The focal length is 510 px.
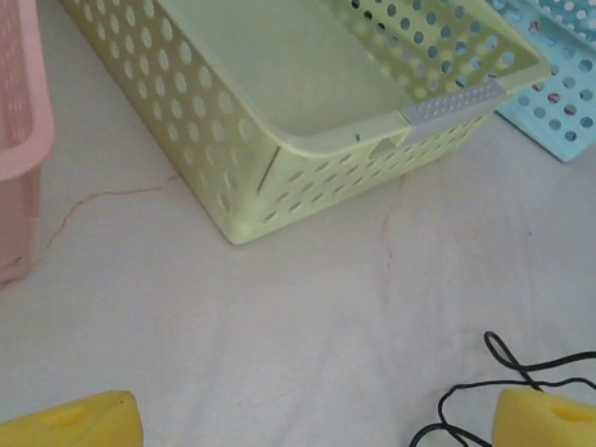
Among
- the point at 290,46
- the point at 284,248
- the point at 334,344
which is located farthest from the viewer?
the point at 290,46

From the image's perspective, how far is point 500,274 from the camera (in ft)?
0.971

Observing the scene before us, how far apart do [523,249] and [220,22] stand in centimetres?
24.5

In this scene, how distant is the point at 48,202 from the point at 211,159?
74mm

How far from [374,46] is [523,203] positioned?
0.509ft

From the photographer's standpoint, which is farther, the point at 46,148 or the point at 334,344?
the point at 334,344

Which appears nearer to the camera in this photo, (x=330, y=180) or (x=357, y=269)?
(x=330, y=180)

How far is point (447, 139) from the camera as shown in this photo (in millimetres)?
301

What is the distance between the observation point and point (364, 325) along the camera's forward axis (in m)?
0.242

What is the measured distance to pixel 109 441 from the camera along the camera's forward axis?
0.271 feet

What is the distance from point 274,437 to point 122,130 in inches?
6.48

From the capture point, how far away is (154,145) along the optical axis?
0.850ft

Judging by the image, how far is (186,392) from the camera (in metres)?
0.196

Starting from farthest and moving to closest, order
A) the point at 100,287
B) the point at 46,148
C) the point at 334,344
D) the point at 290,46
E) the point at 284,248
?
the point at 290,46
the point at 284,248
the point at 334,344
the point at 100,287
the point at 46,148

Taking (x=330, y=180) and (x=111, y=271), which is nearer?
(x=111, y=271)

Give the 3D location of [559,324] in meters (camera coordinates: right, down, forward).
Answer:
(0.153, 0.059, 0.289)

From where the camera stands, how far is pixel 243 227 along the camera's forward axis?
0.228 m

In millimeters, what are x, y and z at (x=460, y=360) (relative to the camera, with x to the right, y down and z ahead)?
(81, 69, 250)

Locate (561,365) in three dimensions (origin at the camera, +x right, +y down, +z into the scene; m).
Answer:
(0.145, 0.078, 0.272)

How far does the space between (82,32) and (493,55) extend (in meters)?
0.242

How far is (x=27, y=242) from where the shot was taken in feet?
0.580

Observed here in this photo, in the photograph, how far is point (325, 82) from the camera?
33.7 centimetres

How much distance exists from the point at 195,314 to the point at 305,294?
53mm
